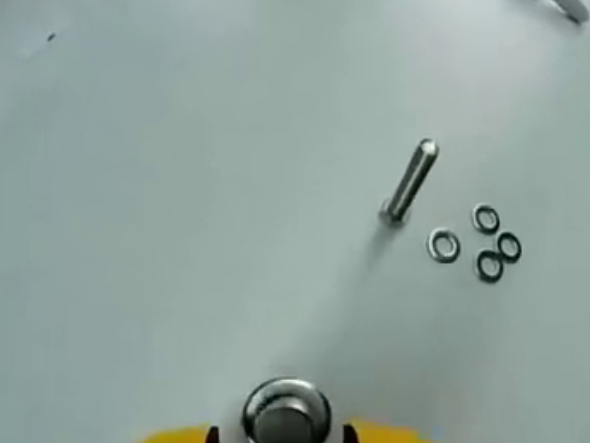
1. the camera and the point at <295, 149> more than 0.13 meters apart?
Yep.
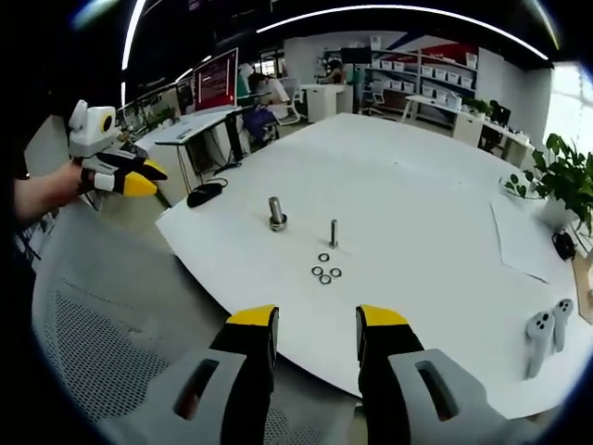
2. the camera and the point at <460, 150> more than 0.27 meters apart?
Yep.
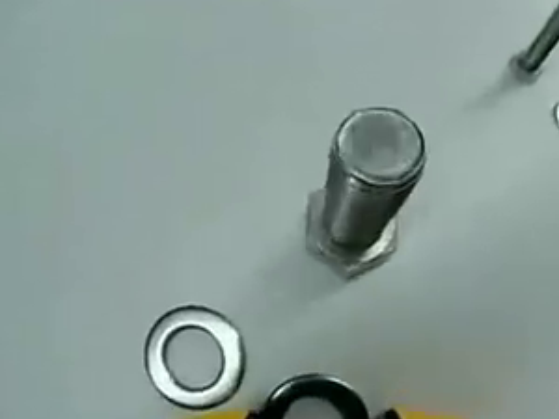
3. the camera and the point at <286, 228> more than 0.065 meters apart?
Yep.
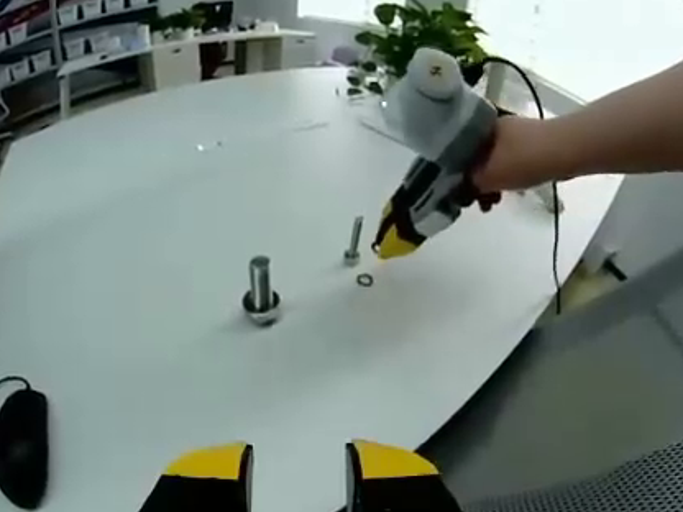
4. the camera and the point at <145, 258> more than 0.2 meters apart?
Yep.
